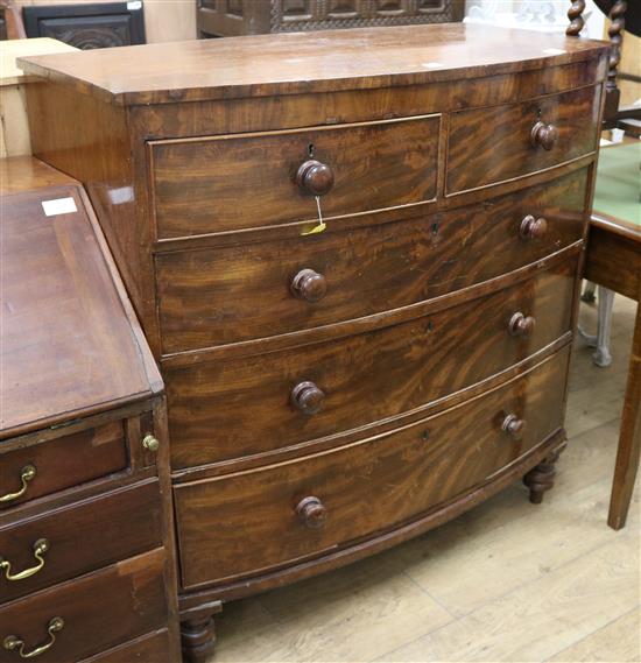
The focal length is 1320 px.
Question: Which is the more faraway one, the turned bun foot at [542, 475] or the long drawer at [356, 267]?
Answer: The turned bun foot.

Question: Please report the distance between the lens and the spot at pixel [149, 168].
Answer: 2.33m.

Question: Let me know the depth of the spot at pixel [563, 83].
Answer: 2.79m.

Question: How far away from the viewer does the spot at pixel [554, 105] sit?
Answer: 2.80m.

